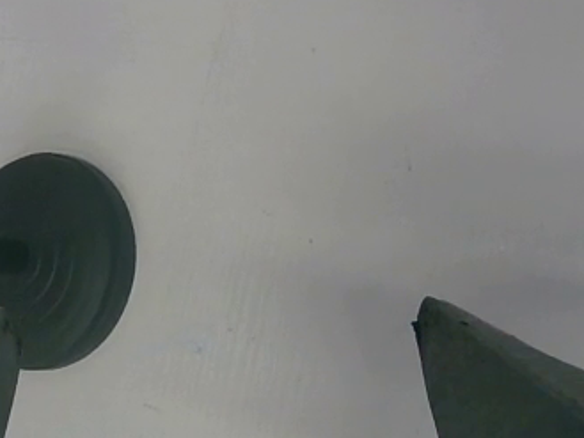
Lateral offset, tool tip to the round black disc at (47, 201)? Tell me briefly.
Should be 88 millimetres left.
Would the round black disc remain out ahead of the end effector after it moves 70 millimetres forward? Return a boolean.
true
